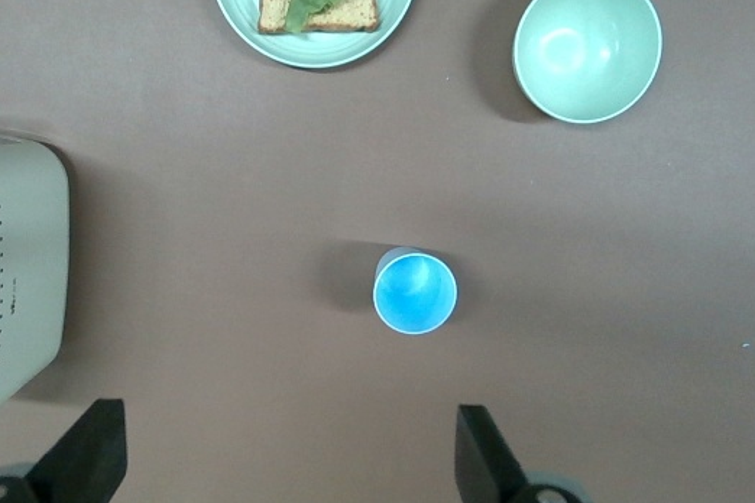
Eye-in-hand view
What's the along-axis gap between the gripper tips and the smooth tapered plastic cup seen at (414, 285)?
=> 417 mm.
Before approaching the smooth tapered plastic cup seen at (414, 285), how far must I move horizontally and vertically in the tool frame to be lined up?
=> 100 mm right and 39 mm down.
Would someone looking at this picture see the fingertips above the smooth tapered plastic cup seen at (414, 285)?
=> No.
